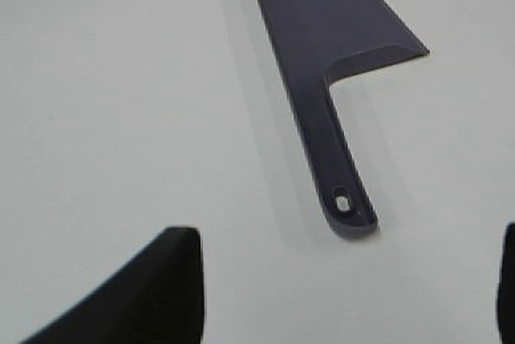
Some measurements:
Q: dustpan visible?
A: yes
